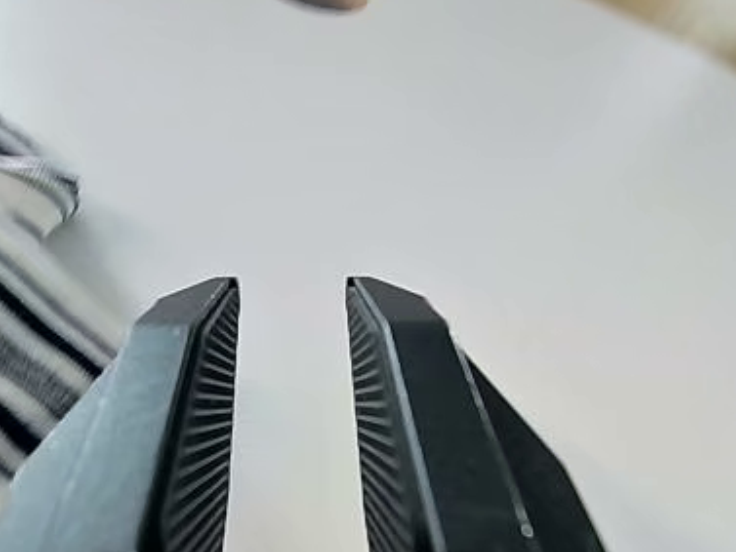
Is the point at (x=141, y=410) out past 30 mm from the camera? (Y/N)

Y

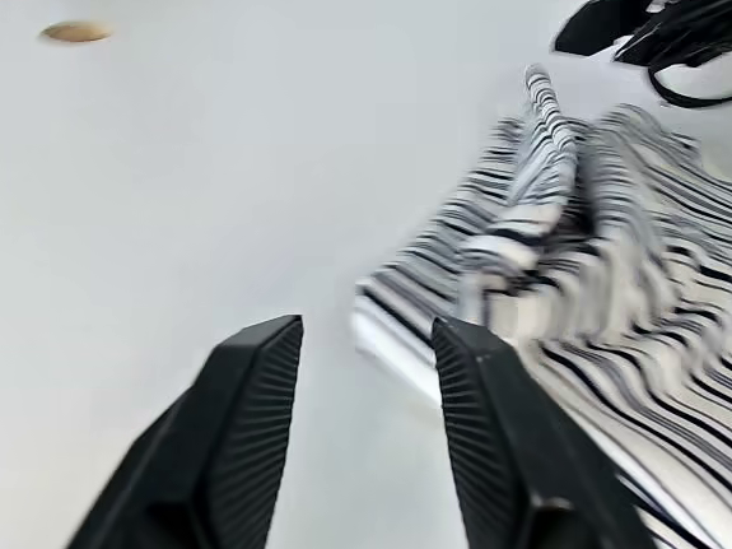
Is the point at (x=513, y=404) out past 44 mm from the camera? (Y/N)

Y

